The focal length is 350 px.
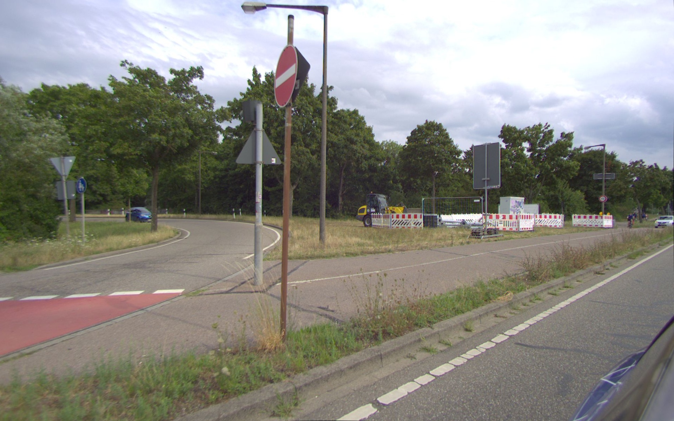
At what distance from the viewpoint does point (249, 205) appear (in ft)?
169

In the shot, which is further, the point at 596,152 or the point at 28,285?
the point at 596,152

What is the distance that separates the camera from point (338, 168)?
1829 inches

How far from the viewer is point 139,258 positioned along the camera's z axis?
10.5 metres

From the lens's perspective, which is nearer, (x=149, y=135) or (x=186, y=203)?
(x=149, y=135)

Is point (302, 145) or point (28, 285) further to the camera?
point (302, 145)

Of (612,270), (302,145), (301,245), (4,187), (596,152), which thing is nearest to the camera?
(612,270)

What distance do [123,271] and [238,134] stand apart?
26304 millimetres

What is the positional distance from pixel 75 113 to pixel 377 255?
18.3m

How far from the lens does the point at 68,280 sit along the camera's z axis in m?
7.26

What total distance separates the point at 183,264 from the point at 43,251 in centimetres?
508

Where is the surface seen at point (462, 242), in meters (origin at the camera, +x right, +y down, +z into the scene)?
(4.77, 1.28, 12.77)

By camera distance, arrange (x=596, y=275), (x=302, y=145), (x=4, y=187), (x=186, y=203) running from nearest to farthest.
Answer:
(x=596, y=275)
(x=4, y=187)
(x=302, y=145)
(x=186, y=203)

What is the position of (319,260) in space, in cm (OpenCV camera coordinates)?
(-33, 136, 918)

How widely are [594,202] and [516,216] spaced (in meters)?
52.3

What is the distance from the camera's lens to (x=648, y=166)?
48.6 meters

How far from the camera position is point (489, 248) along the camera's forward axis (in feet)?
37.4

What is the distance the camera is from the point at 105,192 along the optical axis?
68453 millimetres

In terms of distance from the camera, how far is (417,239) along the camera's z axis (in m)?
13.9

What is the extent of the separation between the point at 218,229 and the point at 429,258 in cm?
1796

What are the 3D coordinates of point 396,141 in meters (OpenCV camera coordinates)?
(11.35, -11.12, 61.58)

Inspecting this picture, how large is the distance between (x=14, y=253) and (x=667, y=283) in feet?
52.8

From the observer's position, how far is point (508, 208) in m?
20.9
